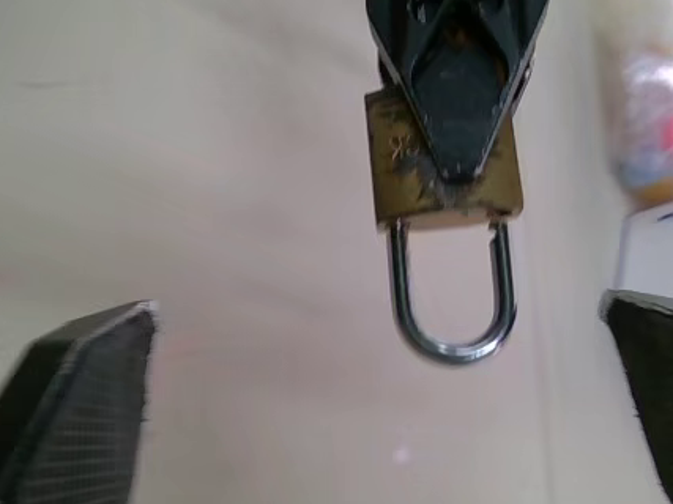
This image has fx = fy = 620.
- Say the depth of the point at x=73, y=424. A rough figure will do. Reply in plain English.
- Depth: 65 millimeters.
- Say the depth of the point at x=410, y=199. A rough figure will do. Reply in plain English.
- 108 millimeters or so.
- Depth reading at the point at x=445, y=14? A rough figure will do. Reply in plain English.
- Around 103 millimeters.
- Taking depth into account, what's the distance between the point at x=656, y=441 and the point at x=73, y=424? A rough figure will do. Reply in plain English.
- Straight line: 77 millimeters.
